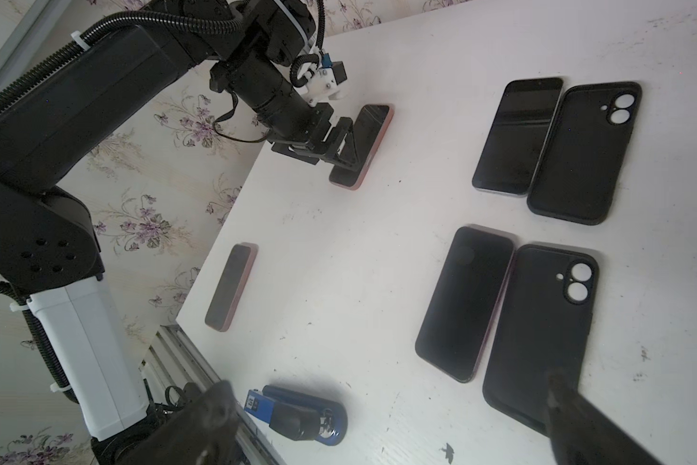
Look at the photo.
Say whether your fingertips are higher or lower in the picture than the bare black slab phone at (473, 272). lower
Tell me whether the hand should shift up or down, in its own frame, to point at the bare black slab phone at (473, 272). down
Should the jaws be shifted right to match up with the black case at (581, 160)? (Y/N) Y
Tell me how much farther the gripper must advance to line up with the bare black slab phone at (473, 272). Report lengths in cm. 22.3
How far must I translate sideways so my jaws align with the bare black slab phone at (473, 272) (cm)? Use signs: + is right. +9.8
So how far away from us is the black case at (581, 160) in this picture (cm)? 33.5
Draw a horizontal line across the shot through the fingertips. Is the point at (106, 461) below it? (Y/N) Y
